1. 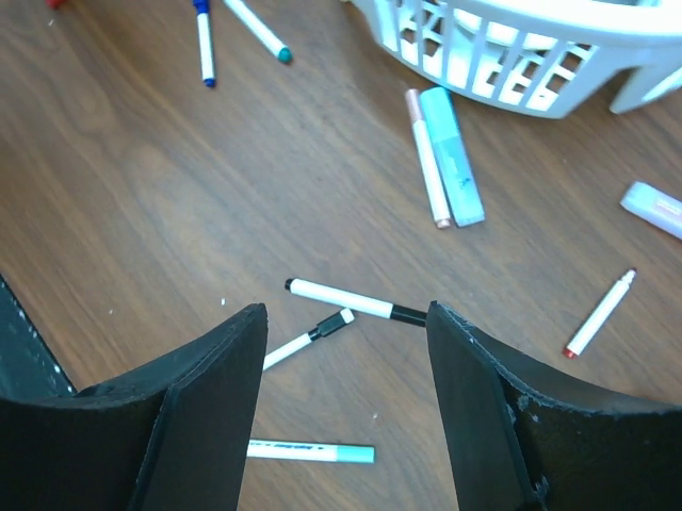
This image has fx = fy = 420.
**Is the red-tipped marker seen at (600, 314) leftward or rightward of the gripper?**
My answer: right.

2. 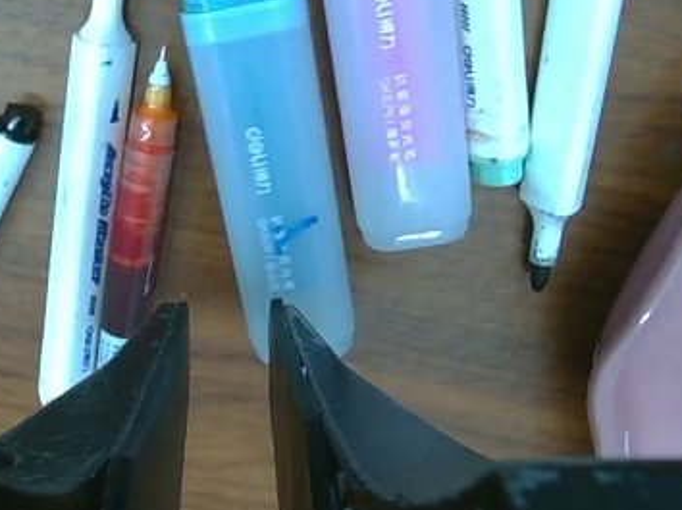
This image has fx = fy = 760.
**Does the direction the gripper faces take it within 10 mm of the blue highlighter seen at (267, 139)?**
no

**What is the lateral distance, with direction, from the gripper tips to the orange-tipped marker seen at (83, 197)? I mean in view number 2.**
Maybe 30 mm to the left.

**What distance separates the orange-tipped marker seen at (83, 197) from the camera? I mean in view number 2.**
Looks like 158 mm.

